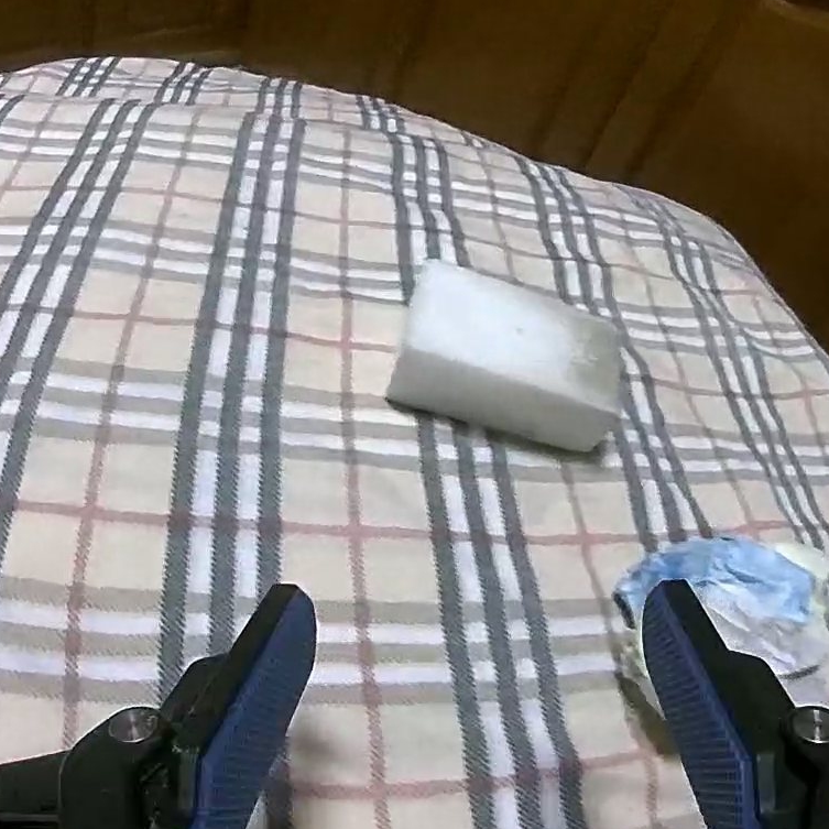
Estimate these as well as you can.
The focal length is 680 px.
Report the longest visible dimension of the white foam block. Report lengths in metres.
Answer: I'd guess 0.077 m.
